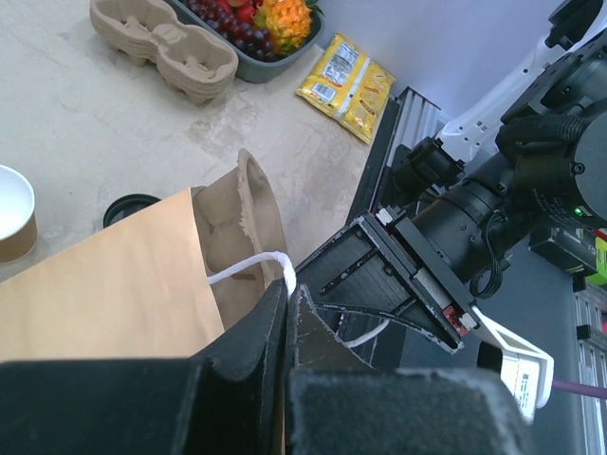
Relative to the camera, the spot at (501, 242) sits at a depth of 24 cm.
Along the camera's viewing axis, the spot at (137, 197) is 48 cm out.
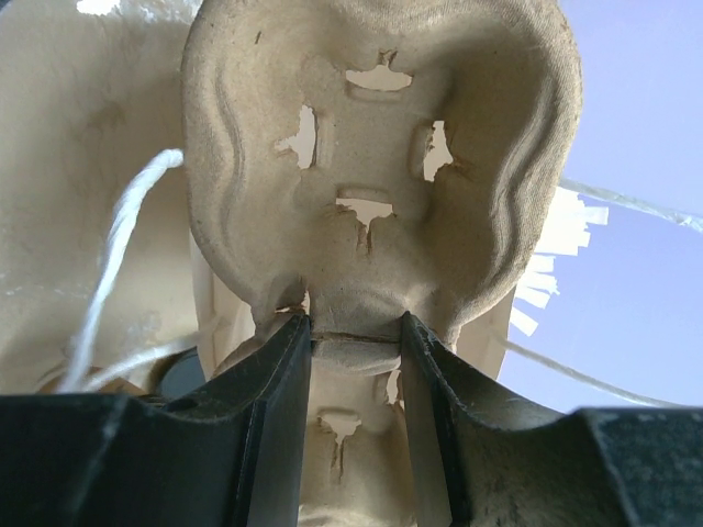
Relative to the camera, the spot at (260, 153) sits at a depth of 13 cm.
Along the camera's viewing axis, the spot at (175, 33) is 30 cm out.
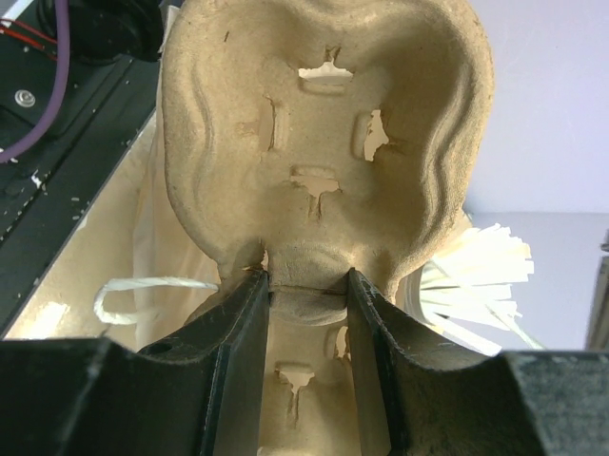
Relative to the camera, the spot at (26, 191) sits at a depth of 31 cm.
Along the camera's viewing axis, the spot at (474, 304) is 46 cm out.
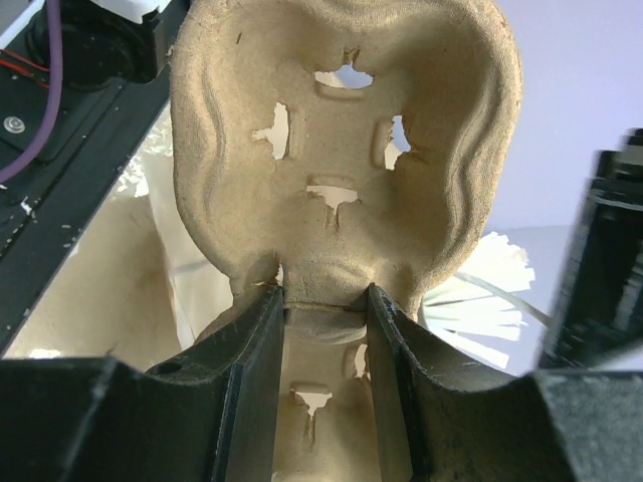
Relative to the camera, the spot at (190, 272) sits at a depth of 42 cm.
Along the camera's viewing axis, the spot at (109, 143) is 38 cm out.
